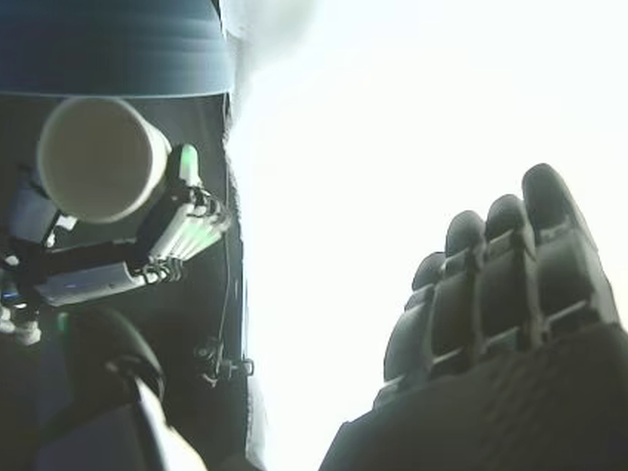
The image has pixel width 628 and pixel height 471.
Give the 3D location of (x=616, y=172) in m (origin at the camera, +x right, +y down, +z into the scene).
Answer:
(0.192, -0.041, 0.268)

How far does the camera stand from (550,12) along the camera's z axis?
27.5 centimetres

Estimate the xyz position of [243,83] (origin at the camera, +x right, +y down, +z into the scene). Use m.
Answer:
(-0.075, -0.167, 0.536)

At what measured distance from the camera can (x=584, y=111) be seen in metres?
0.274

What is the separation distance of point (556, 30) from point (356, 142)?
0.686 feet

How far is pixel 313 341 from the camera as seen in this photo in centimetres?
59.6

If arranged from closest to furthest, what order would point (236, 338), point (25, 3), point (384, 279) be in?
1. point (25, 3)
2. point (384, 279)
3. point (236, 338)

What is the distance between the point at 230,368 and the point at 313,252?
0.209 metres

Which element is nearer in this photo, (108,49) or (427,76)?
(108,49)

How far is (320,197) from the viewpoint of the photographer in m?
0.504

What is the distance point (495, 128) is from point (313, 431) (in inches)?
20.14

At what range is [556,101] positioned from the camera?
287mm

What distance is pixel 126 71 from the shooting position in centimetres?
21.6

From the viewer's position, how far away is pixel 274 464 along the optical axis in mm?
801

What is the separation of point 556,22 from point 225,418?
0.706 m

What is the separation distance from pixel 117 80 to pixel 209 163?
0.381 m

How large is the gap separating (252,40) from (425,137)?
0.781 ft

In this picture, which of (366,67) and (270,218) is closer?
(366,67)

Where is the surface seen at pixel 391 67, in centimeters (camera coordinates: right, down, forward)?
(6.5, -14.2, 39.0)

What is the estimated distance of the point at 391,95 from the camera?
398 millimetres

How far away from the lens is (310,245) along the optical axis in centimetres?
54.1

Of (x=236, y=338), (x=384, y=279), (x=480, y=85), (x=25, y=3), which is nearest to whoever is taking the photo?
(x=25, y=3)

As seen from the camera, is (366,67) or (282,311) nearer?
(366,67)
